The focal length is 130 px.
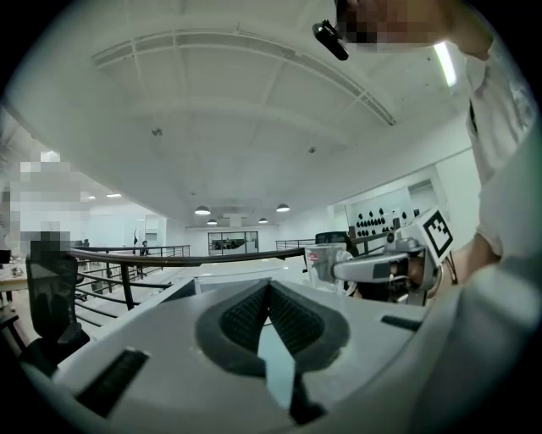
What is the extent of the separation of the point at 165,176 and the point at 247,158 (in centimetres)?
280.6

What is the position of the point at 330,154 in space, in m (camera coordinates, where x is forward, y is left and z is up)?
(3.681, -1.952, 1.996)

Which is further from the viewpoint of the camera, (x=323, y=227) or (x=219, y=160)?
(x=323, y=227)

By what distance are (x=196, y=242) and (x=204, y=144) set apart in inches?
241.08

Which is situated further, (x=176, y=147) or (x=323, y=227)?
(x=323, y=227)

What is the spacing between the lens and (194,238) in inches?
279.73

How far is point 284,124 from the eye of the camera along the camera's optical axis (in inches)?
101.59

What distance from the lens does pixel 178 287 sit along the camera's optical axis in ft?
0.958

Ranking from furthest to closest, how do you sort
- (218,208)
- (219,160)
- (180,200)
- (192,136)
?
(218,208), (180,200), (219,160), (192,136)

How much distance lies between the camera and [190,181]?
4242mm

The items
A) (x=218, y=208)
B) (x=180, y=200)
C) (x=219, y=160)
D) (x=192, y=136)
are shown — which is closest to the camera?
(x=192, y=136)

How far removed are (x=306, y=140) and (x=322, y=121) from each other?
686 millimetres

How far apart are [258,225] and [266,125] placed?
5.952 meters

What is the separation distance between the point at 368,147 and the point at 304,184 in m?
2.905

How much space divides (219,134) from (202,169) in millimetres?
1608

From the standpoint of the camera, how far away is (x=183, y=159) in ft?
10.332

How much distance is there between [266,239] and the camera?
7727mm

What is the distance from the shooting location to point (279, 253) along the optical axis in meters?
1.161

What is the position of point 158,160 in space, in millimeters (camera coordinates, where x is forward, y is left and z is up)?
(2788, 3198, 1593)

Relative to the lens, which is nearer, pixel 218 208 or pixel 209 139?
pixel 209 139

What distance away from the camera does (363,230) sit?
4.720 m

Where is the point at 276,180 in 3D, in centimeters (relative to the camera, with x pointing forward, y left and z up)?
(503.8, -24.2, 142.4)

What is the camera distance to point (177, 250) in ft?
17.728
